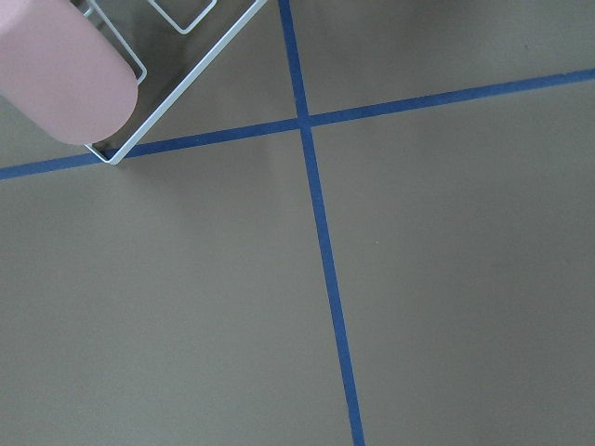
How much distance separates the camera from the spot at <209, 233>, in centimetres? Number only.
38.2

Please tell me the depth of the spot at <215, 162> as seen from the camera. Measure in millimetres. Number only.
382

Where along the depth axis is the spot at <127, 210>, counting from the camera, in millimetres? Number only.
382

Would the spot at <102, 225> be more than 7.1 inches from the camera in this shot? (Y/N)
Y.

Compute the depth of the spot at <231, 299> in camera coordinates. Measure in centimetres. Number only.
38.1

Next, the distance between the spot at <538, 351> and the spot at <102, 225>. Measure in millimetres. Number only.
401

